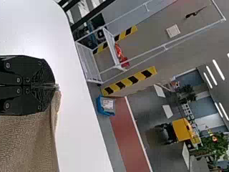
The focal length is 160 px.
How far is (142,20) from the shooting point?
209.3cm

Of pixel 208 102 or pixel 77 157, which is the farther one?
pixel 208 102

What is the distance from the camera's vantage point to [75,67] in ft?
1.31

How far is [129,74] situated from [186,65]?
2.549 feet

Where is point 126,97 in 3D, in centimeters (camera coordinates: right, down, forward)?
(22.9, 21.9, 309.1)

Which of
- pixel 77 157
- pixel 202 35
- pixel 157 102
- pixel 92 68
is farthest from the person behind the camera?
pixel 157 102

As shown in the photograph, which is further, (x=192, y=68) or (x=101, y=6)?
(x=192, y=68)

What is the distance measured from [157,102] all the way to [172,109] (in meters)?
3.12

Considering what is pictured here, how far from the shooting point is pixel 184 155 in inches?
240.67

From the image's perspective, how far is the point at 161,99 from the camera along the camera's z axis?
6.81m

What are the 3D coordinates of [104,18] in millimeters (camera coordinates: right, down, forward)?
(-153, -1057, 2403)

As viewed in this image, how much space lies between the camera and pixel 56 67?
337 millimetres

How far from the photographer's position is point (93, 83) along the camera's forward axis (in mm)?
2105

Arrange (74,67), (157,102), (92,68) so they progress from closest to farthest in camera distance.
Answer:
(74,67)
(92,68)
(157,102)

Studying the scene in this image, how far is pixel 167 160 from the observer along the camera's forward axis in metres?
3.85

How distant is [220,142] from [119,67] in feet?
27.36

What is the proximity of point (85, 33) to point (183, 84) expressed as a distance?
13.66 meters

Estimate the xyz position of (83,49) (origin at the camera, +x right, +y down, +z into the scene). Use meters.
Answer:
(-0.429, -0.496, 2.104)

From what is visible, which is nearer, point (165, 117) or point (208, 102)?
point (165, 117)

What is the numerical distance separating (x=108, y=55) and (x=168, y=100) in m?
7.03

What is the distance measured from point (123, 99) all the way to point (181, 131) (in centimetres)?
225.3

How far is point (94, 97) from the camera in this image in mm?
2006

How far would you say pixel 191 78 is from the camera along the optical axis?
1409.8 centimetres
